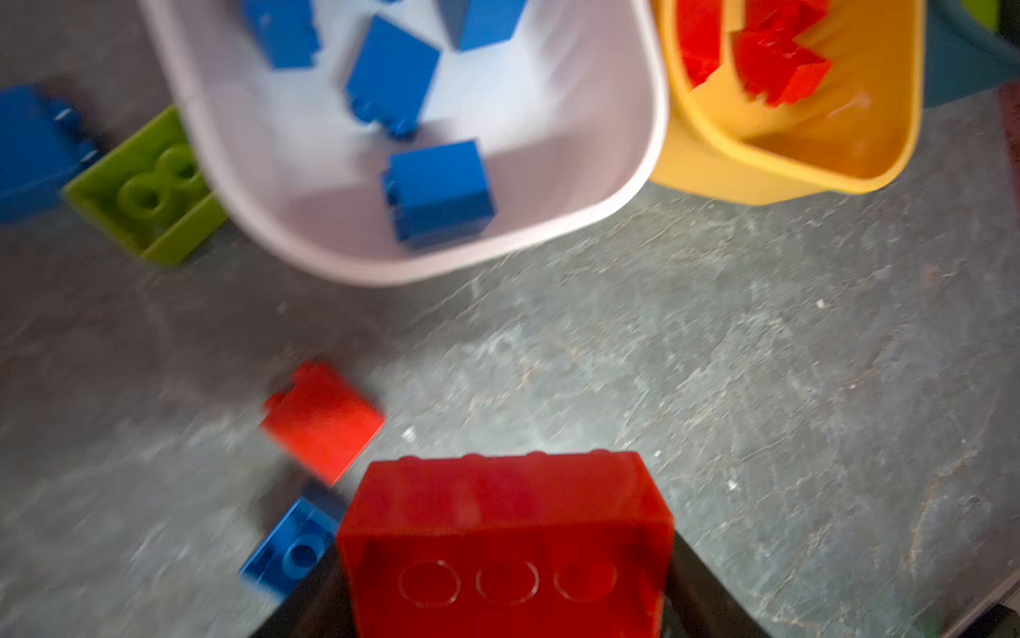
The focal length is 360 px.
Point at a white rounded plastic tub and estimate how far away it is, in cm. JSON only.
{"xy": [558, 98], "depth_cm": 19.4}
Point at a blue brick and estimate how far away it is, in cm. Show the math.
Location: (394, 67)
Opposite edges: (376, 120), (409, 34)
Apparent size = sqrt((409 - 376)**2 + (120 - 34)**2) = 92 px
Physical size ~ 4.0 cm
Distance = focal length * physical size / apparent size = 360 * 4.0 / 92 = 15.7 cm
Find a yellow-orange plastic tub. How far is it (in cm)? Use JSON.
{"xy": [752, 153], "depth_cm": 15.6}
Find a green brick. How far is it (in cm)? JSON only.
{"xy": [161, 213], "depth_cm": 13.5}
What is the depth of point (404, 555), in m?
0.07
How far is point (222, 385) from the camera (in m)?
0.16
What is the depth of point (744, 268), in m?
0.24
